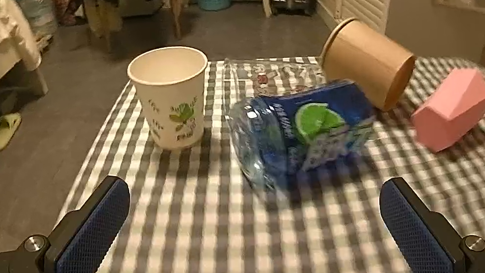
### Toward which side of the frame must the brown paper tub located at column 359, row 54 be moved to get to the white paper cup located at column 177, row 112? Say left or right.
Left

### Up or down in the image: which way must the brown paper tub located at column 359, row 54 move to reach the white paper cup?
Down

